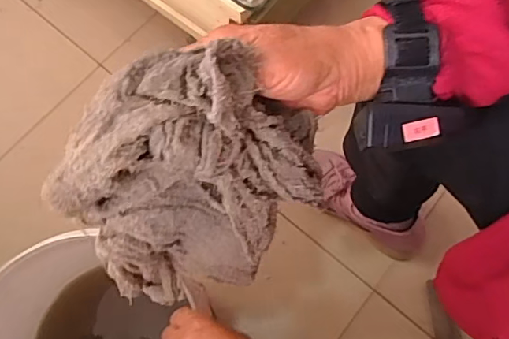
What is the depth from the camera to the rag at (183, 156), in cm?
31.2
